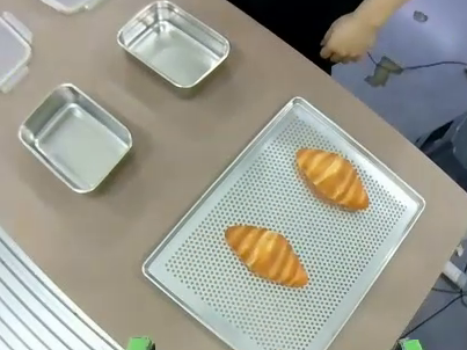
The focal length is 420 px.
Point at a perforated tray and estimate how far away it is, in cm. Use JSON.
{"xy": [282, 328], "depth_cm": 65.0}
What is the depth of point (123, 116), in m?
0.677
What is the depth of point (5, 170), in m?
0.623
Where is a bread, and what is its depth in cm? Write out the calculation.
Location: (264, 250)
Edges: (238, 224), (299, 286)
Size in the image = √((299 − 238)² + (286 − 224)²) = 87 px
Physical size ≈ 13.4 cm
Distance = focal length × physical size / size in the image = 420 × 13.4 / 87 = 64.7 cm
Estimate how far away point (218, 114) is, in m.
0.706
